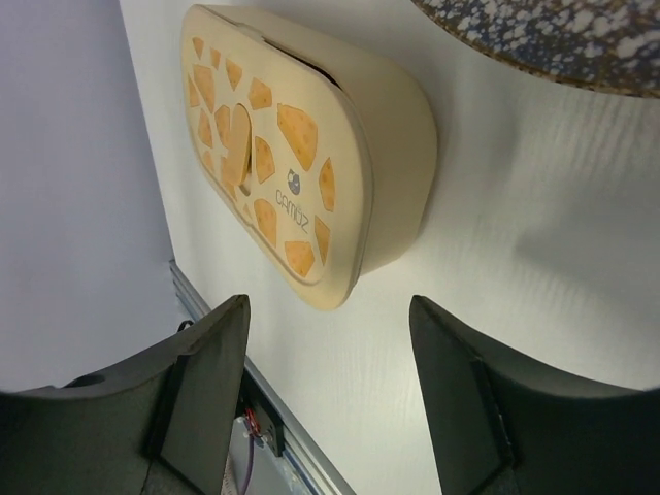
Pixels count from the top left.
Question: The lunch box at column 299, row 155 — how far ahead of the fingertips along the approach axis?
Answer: Roughly 5.0 cm

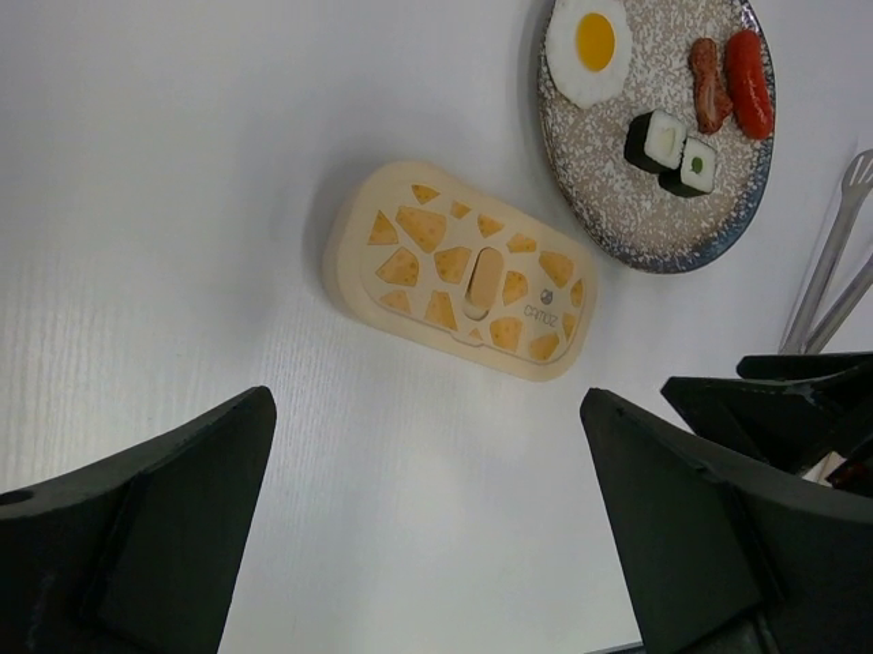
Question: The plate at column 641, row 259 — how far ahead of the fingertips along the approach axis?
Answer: Roughly 24.8 cm

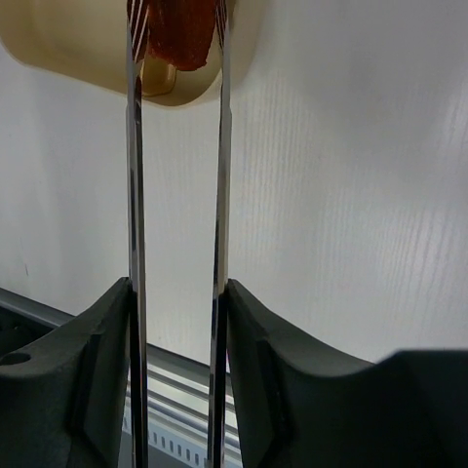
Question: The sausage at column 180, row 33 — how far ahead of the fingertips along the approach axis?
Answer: Roughly 9.9 cm

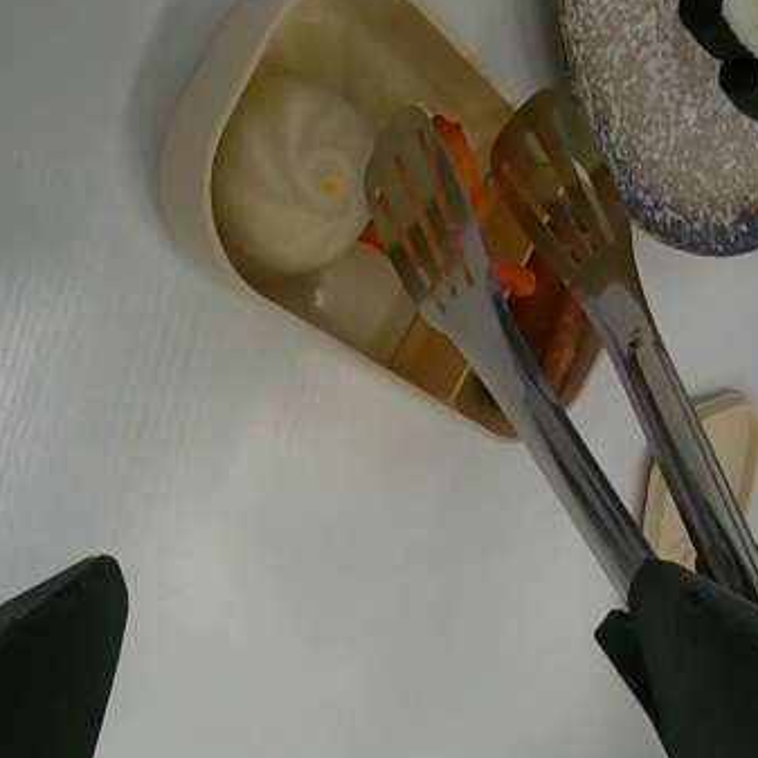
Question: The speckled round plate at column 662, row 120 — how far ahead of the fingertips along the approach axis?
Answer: Roughly 28.4 cm

